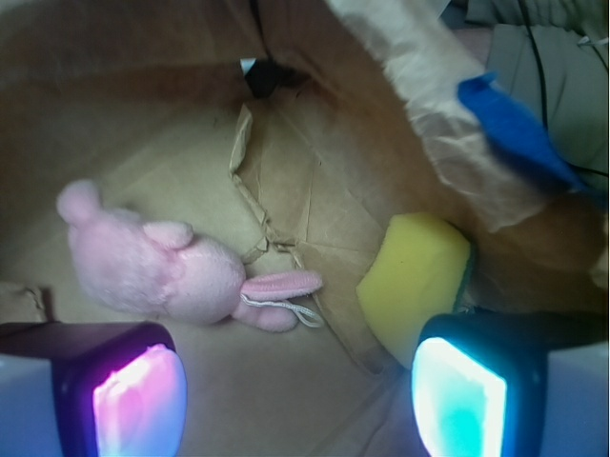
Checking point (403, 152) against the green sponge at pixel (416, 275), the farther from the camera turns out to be point (403, 152).
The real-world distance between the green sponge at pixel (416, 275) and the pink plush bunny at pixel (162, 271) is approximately 94 mm.
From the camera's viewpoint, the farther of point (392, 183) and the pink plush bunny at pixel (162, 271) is point (392, 183).
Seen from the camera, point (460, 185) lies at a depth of 78 mm.
